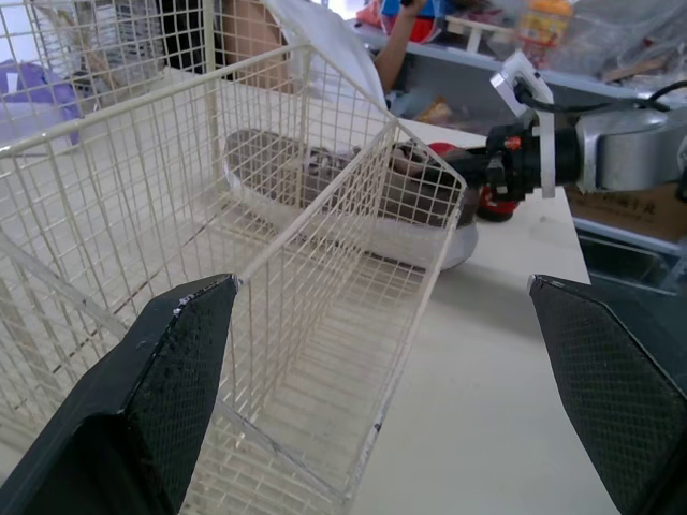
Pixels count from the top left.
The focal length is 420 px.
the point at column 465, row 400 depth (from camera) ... 0.300 m.
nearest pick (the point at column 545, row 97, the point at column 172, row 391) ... The point at column 172, row 391.
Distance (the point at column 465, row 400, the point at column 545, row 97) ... 0.242 m.
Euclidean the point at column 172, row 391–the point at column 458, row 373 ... 0.285 m.
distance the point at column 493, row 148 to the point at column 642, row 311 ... 0.300 m.
